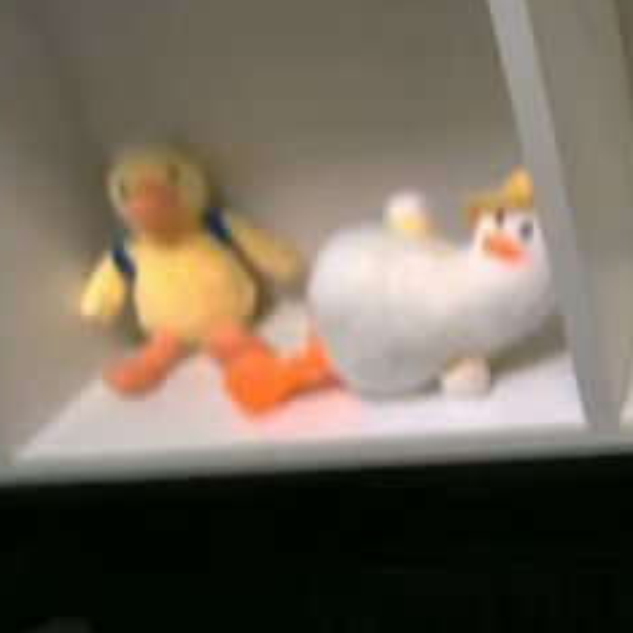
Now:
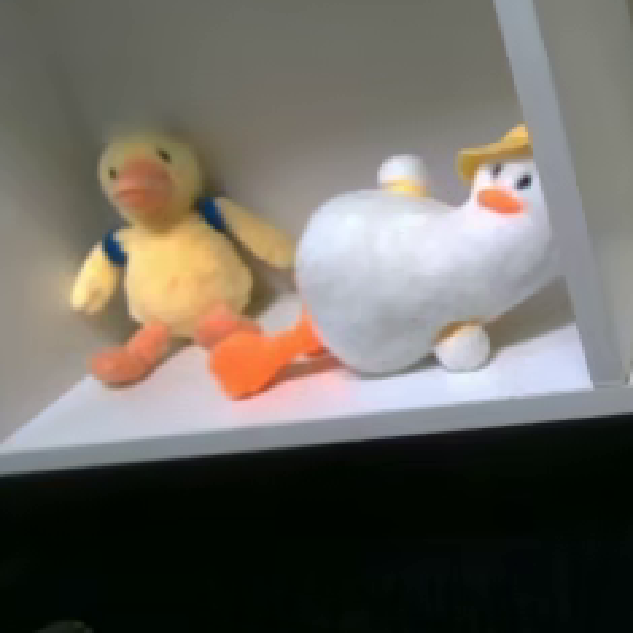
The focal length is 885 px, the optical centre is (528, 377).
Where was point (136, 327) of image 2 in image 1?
[146, 336]
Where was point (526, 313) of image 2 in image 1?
[523, 343]
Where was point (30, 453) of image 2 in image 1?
[51, 464]
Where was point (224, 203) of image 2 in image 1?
[230, 216]
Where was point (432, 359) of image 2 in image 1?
[436, 385]
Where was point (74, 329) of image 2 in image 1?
[85, 333]
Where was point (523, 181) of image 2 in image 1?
[525, 229]
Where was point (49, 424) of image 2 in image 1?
[67, 432]
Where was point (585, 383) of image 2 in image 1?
[580, 422]
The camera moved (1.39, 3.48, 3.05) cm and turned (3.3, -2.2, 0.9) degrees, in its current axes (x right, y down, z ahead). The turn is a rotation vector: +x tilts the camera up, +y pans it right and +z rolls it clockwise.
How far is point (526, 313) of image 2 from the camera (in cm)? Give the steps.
Same point in image 1: (523, 343)
Lens distortion: small
Without the rotation = (523, 343) rotated by (-3.3, 2.2, -0.9) degrees = (557, 394)
Parallax in y = 394 - 313 = 81 px
Pixels from centre = 394 - 377 = 17 px
Depth = (focal length * move down - pixels from centre * move ahead) / parallax = (885 * 3.48 - 17 * 3.05) / 81 = (3079.8 - 51.85) / 81 = 3027.95 / 81 = 37.4 cm
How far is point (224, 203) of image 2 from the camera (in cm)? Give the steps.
Same point in image 1: (230, 216)
Lens distortion: small
Without the rotation = (230, 216) rotated by (-3.3, 2.2, -0.9) degrees = (268, 274)
Parallax in y = 274 - 203 = 71 px
Pixels from centre = 274 - 377 = -103 px
Depth = (focal length * move down - pixels from centre * move ahead) / parallax = (885 * 3.48 - (-103) * 3.05) / 71 = (3079.8 - (-314.15)) / 71 = 3393.95 / 71 = 47.8 cm
